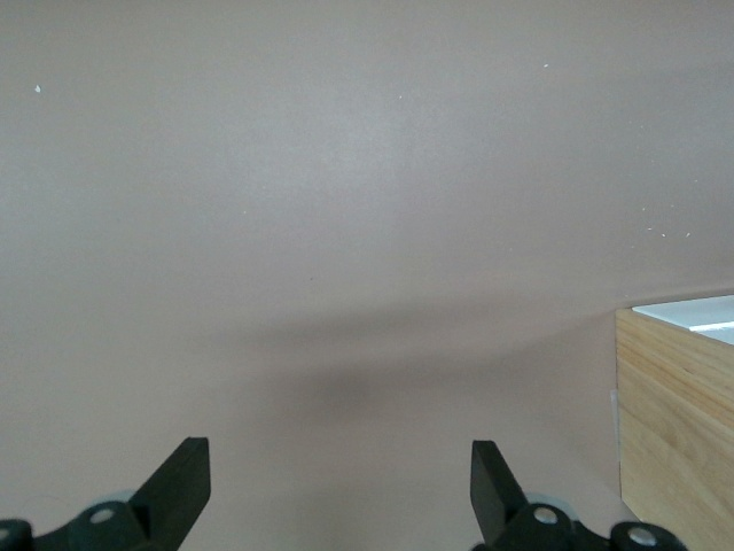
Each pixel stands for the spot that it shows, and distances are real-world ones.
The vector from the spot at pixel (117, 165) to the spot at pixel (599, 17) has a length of 56.2 cm.
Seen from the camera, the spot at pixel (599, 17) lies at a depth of 48.3 cm.
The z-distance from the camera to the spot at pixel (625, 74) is 49.2 cm.
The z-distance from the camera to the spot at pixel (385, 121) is 49.8 cm.
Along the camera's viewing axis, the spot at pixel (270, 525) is 57.5 cm out.
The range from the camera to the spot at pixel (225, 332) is 53.4 cm.
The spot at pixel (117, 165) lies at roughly 50.2 cm from the camera.
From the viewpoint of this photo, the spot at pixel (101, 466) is 55.8 cm away.
